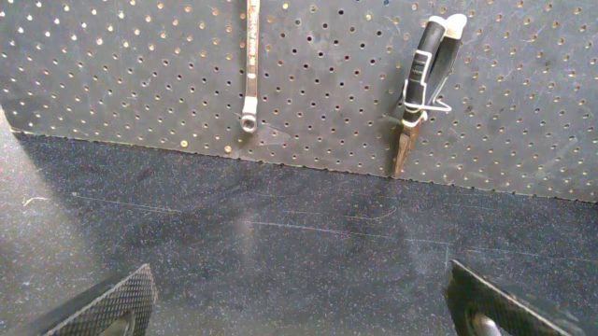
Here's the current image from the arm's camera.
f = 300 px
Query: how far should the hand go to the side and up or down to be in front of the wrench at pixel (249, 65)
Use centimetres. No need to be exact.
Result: Left: 6 centimetres; up: 3 centimetres
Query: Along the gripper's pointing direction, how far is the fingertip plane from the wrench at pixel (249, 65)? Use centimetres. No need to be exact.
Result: Approx. 23 centimetres
